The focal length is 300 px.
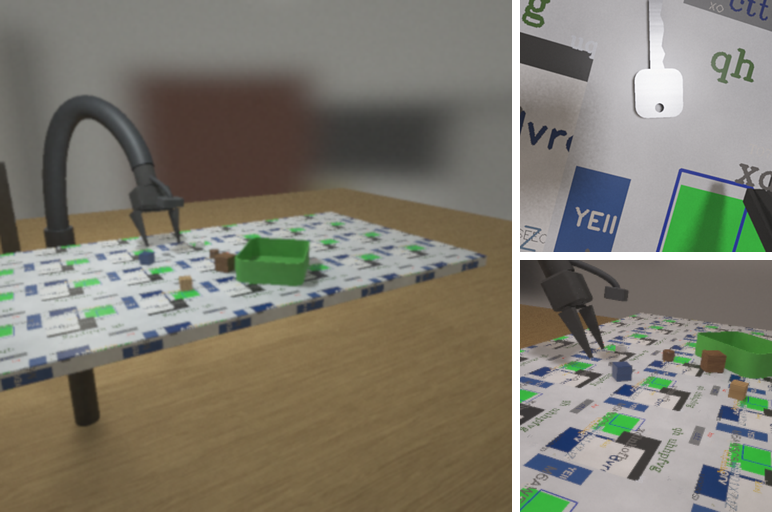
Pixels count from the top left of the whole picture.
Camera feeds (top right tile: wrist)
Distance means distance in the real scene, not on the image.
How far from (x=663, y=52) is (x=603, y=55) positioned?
2.4 centimetres

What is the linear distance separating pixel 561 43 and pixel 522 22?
0.057ft

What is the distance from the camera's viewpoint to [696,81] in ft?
0.429

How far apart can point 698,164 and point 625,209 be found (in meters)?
0.037

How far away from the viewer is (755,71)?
13.5cm

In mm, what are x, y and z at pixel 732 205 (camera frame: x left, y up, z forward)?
(-38, -35, 137)

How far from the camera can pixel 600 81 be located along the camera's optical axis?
0.124 metres

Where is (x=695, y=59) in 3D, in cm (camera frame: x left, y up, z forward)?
(-2.1, 2.8, 13.0)

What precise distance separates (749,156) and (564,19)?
0.322ft

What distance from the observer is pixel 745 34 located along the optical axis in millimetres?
133

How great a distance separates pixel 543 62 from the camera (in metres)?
0.120

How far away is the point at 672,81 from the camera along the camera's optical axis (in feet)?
0.411

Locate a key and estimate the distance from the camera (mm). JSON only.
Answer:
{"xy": [657, 77], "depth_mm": 124}

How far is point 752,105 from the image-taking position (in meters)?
0.136

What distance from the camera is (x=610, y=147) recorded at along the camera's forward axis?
127 mm
